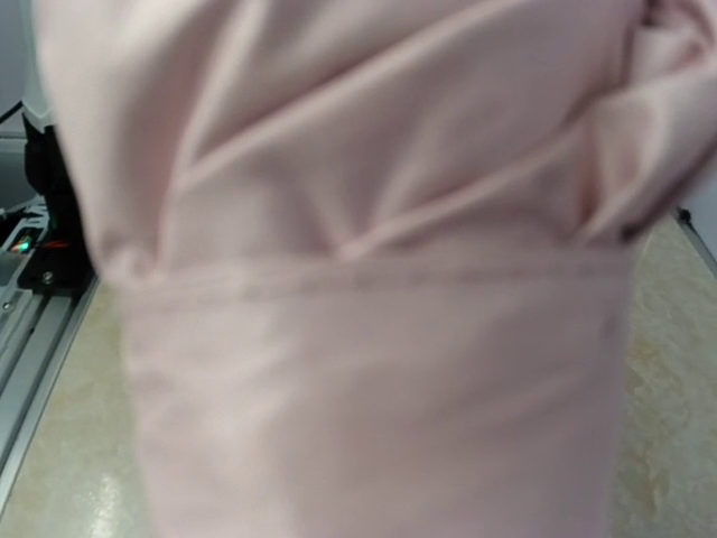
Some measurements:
Do you think the surface at 93,269 or the surface at 101,498 is closer to the camera?
The surface at 101,498

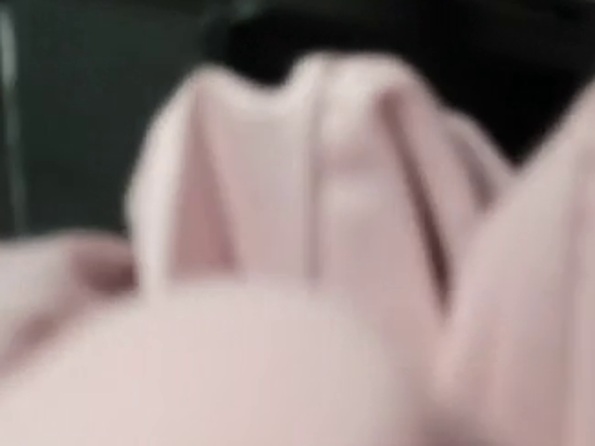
Do you think the surface at 411,30 or the surface at 174,128 is closer to the camera?
The surface at 174,128

